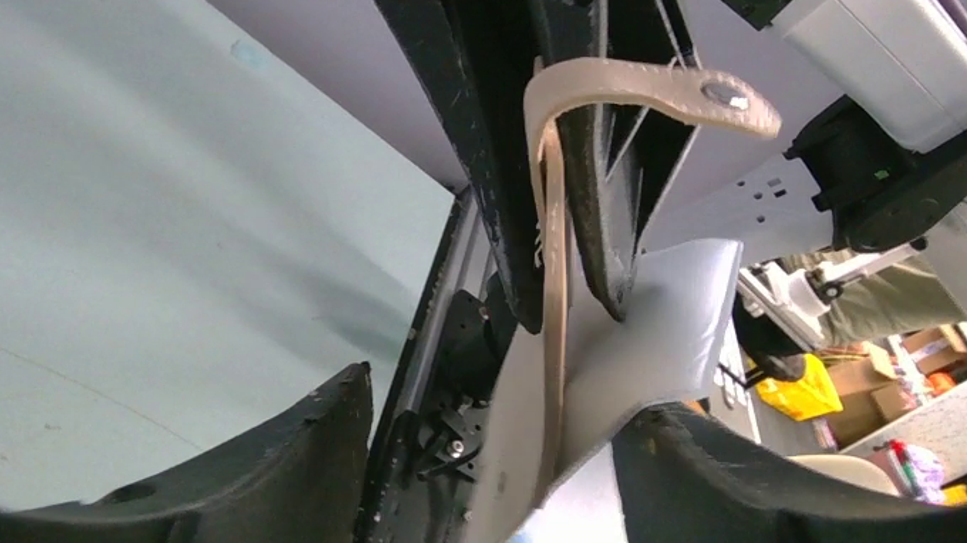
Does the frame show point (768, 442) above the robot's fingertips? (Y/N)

N.

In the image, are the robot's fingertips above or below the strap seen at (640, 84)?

Below.

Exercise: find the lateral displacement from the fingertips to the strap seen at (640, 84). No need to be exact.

Right 0.03 meters.

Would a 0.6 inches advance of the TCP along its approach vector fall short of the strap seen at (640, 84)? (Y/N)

Y.

